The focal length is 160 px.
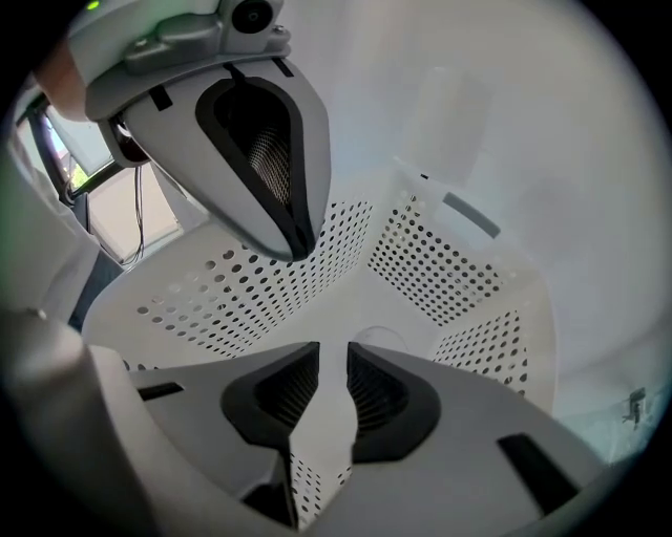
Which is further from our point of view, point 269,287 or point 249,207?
point 269,287

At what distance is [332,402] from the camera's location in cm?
18.9

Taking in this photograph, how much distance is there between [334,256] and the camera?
0.23 metres

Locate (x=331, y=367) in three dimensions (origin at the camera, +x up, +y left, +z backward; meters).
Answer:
(-0.154, 0.008, -0.218)

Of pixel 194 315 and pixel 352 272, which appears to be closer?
pixel 194 315

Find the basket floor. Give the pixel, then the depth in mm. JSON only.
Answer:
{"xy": [261, 304], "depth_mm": 169}

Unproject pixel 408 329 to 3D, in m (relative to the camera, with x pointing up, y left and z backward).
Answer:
(-0.115, -0.132, -0.263)

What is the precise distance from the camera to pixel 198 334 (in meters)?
0.12

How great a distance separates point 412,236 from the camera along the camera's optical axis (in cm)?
22.3

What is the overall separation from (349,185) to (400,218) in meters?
0.11

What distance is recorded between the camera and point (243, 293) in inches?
5.39

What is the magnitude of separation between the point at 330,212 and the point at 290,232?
0.306 feet

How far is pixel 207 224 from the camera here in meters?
0.08

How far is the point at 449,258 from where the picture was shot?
19.5cm

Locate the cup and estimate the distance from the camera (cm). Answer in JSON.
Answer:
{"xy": [381, 335], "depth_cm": 25.4}

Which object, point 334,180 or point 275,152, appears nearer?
point 275,152

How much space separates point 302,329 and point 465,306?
0.26 m

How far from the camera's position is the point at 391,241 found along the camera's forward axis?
0.26 m

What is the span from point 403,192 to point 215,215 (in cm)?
21.9
